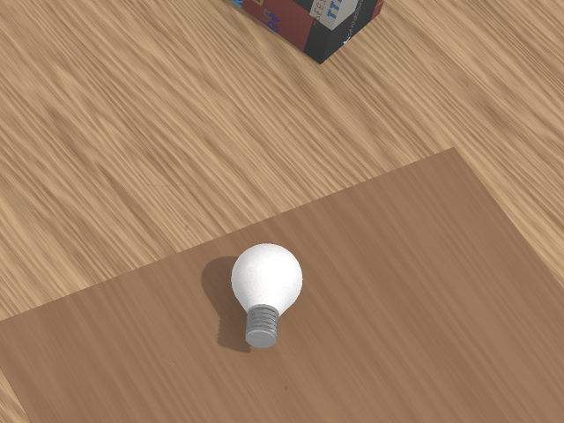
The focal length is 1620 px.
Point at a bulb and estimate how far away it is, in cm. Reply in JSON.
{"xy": [265, 289], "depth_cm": 70.1}
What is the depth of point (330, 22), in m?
0.799
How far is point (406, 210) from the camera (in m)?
0.777
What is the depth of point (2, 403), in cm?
67.2
